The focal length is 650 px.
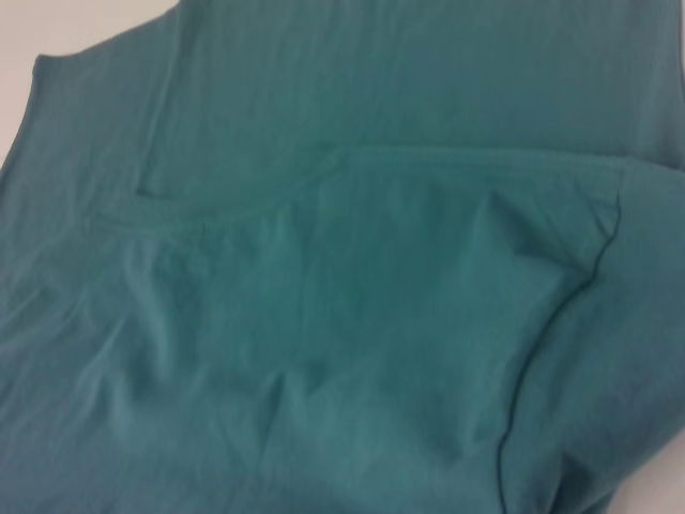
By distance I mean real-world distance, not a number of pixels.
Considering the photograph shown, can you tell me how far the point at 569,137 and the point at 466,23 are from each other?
0.352ft

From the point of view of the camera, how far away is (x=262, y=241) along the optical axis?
37.6cm

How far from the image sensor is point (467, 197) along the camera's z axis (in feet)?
1.051

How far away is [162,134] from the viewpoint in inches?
18.90

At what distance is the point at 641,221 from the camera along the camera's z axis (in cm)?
27.5

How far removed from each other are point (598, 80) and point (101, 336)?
32.0cm

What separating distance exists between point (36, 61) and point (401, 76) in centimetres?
43.6

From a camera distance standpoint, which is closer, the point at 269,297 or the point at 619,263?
the point at 619,263

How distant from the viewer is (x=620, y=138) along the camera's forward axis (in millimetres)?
296

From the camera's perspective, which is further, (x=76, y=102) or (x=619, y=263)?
(x=76, y=102)

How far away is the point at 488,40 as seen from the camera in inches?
14.09

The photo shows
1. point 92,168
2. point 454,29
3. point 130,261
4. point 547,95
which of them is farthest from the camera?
point 92,168

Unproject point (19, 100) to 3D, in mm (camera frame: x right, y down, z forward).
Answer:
(-315, -153, 627)

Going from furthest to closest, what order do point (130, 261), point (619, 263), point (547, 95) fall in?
point (130, 261) → point (547, 95) → point (619, 263)

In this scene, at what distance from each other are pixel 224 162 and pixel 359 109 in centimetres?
10.1

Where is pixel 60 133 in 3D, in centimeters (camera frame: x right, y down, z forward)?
(-24.5, -10.7, 55.6)

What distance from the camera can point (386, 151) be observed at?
0.360m

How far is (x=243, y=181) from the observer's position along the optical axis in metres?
0.408

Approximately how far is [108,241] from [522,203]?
28.8 centimetres

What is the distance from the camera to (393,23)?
40.5 cm

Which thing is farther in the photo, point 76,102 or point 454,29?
point 76,102

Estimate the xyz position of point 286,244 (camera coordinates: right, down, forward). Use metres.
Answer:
(-0.035, -0.008, 0.365)

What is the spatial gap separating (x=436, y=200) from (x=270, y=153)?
0.423 feet
